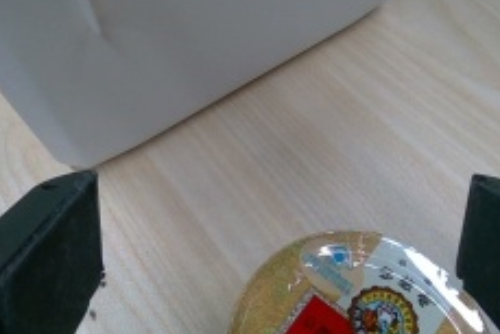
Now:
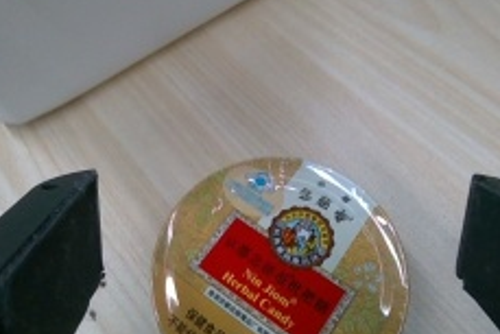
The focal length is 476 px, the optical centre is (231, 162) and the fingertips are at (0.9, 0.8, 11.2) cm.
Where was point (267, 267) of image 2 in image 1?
out of view
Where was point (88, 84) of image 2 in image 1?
[153, 131]
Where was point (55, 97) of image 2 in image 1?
[122, 143]
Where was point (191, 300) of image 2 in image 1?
out of view
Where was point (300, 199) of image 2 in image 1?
[380, 278]
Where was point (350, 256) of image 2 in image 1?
out of view
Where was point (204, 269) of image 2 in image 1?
out of view
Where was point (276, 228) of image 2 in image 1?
[356, 309]
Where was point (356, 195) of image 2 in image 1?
[440, 277]
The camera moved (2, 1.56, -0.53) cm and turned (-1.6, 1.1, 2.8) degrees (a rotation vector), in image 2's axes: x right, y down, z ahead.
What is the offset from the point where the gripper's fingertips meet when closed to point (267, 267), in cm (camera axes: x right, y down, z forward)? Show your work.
In image 1: out of view, so can't triangulate
Depth by eye ~ 12.7 cm
Right of the camera = (x - centre x) * depth / focal length = (267 - 231) * 12.7 / 476 = 1.0 cm
Down from the camera = (y - centre y) * depth / focal length = (267 - 162) * 12.7 / 476 = 2.8 cm
From the fingertips = (right, down, depth) - fingertips = (1.0, 2.8, 12.7) - (0.9, 0.8, 11.2) = (0.1, 2.0, 1.5) cm
Would closing now pinch that exact spot? no
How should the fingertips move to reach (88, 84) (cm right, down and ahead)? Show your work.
In image 1: (153, 131)
Lens distortion: small
Corrected for the turn = (153, 131) rotated by (1.6, -1.1, -2.8) degrees = (142, 122)
Shift in x = 142 - 88 = 54 px
Pixels from centre = 142 - 231 = -89 px
Depth = (focal length * move right - pixels from centre * move ahead) / shift = (476 * 2 - (-89) * (-0.53)) / 54 = (952 - 47.17) / 54 = 904.83 / 54 = 16.8 cm
Right of the camera = (x - centre x) * depth / focal length = (88 - 231) * 16.8 / 476 = -5.0 cm
Down from the camera = (y - centre y) * depth / focal length = (84 - 162) * 16.8 / 476 = -2.8 cm
From the fingertips = (right, down, depth) - fingertips = (-5.0, -2.8, 16.8) - (0.9, 0.8, 11.2) = (-5.9, -3.6, 5.6) cm
Would closing now pinch that exact spot? no
